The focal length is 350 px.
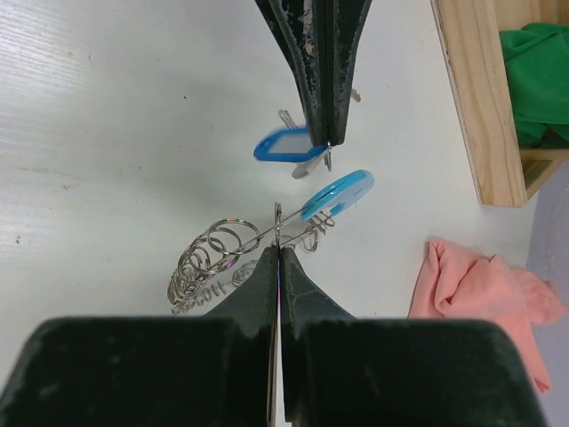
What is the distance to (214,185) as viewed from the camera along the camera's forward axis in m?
0.261

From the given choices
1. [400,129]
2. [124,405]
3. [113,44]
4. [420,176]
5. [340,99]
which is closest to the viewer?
[124,405]

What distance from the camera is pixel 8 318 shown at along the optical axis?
0.665ft

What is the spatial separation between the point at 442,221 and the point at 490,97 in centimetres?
14.6

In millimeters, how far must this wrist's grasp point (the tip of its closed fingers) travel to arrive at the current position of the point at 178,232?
125

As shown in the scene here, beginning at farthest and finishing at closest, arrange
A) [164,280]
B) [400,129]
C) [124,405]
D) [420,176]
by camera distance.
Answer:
[420,176] → [400,129] → [164,280] → [124,405]

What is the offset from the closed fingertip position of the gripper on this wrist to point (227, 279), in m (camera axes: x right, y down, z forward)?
(-0.044, 0.035, 0.125)

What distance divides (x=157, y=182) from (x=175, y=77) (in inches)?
2.88

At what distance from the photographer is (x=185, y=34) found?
23.7cm

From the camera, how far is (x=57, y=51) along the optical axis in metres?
0.201

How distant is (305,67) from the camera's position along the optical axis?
100 mm

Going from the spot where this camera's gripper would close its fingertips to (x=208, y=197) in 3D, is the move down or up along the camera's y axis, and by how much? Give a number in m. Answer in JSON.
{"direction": "up", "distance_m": 0.030}

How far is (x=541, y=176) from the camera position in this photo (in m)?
0.431

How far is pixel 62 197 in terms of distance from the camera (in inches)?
8.27

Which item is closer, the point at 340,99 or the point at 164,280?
the point at 340,99

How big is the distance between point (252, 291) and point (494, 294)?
0.363 meters

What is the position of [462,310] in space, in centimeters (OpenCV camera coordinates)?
(19.1, 10.3, 36.9)

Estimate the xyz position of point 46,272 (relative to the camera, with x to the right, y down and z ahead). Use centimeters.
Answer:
(-14.5, 3.5, 21.0)

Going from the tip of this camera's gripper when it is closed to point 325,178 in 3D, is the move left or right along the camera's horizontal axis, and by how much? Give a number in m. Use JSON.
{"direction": "right", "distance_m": 0.039}

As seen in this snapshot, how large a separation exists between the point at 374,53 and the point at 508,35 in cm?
20.2

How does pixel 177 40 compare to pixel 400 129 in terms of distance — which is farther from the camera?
pixel 400 129

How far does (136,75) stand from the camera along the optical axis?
22.4 centimetres

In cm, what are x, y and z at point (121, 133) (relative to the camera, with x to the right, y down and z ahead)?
(-10.6, -5.2, 22.4)

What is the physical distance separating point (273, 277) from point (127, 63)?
18.9cm

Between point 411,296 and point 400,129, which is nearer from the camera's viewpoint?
point 400,129

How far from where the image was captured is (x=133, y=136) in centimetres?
22.8

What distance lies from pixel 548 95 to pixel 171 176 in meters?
0.386
